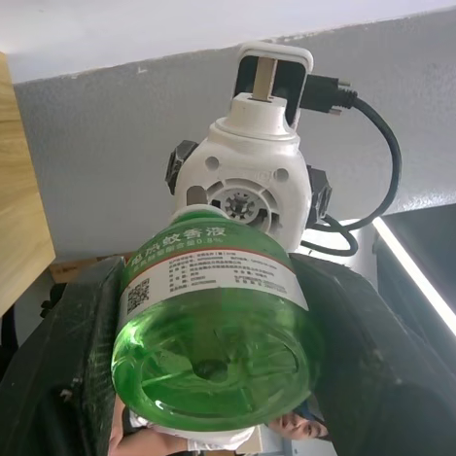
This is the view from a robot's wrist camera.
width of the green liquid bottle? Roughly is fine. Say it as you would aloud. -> Four centimetres
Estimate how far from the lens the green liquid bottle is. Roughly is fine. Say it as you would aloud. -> Seven centimetres
